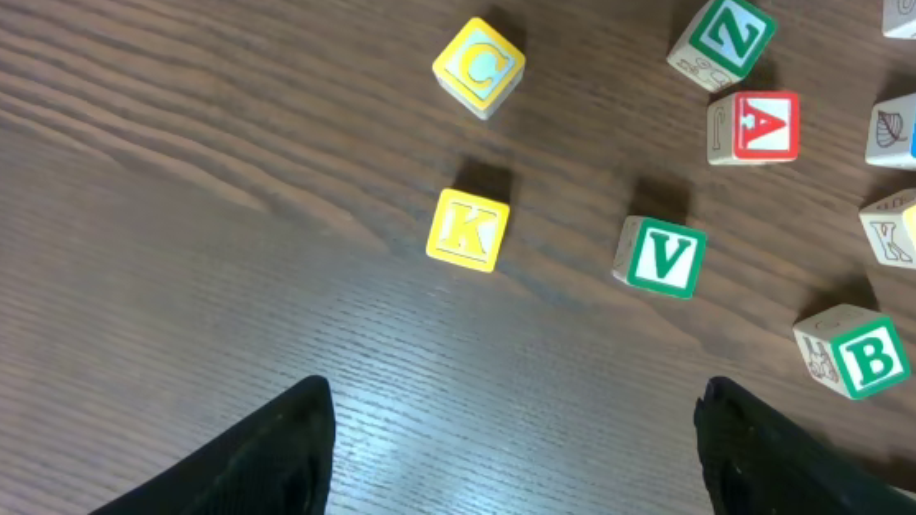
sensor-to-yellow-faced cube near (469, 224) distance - 228 millimetres.
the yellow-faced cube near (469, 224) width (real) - 30 millimetres.
